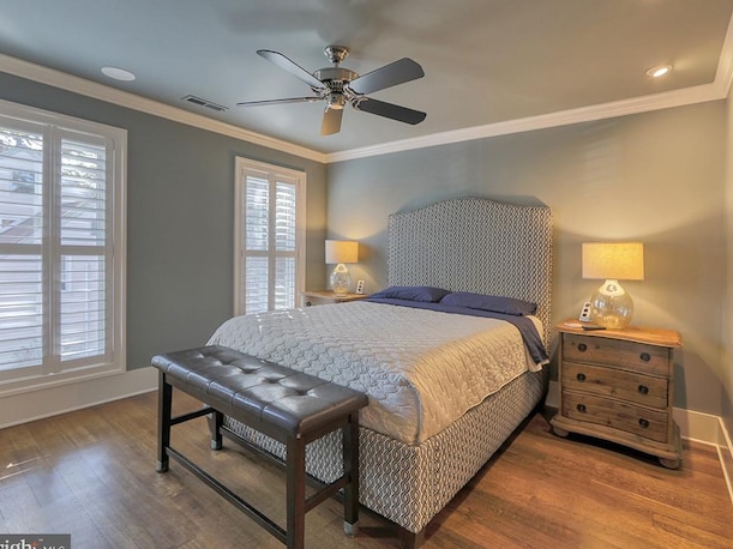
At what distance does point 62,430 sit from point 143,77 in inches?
107

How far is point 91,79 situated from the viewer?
118 inches

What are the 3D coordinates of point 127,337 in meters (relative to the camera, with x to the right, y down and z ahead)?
(-2.14, 0.57, 3.36)

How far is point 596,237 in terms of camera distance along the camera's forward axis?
327 cm

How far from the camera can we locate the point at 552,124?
3.45 meters

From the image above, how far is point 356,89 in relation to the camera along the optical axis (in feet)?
7.64

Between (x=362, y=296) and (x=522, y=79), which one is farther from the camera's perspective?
(x=362, y=296)

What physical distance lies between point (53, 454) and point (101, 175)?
7.03ft

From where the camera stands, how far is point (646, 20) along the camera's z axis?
81.4 inches

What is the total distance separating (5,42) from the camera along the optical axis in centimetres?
245

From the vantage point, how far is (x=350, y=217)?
5.00m

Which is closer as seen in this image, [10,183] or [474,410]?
[474,410]

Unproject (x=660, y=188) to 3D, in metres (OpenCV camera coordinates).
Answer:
(2.30, -0.67, 3.00)

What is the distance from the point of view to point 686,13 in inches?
78.8

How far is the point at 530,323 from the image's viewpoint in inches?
121

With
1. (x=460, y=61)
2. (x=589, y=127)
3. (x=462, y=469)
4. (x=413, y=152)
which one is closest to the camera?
(x=462, y=469)

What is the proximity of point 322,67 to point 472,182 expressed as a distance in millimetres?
1958

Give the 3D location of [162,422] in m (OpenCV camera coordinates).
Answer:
(-1.21, 0.88, 2.23)

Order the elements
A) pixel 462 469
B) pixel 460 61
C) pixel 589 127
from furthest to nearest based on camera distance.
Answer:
pixel 589 127, pixel 460 61, pixel 462 469

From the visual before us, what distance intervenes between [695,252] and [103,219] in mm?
4706

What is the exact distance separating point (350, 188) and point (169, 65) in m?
2.62

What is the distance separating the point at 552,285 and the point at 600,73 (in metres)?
1.70

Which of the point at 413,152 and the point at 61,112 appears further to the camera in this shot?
the point at 413,152
